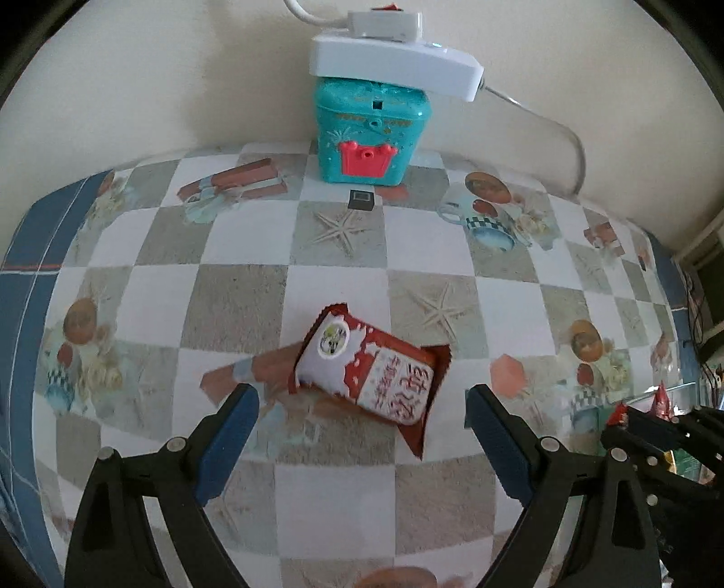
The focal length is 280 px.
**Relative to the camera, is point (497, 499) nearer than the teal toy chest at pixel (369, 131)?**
Yes

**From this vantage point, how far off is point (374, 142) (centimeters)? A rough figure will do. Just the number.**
17

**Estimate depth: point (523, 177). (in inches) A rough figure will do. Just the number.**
10

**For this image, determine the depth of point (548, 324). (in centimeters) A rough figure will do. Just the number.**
19

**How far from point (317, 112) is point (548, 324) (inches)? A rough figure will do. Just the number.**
9

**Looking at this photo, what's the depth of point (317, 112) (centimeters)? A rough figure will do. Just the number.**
15

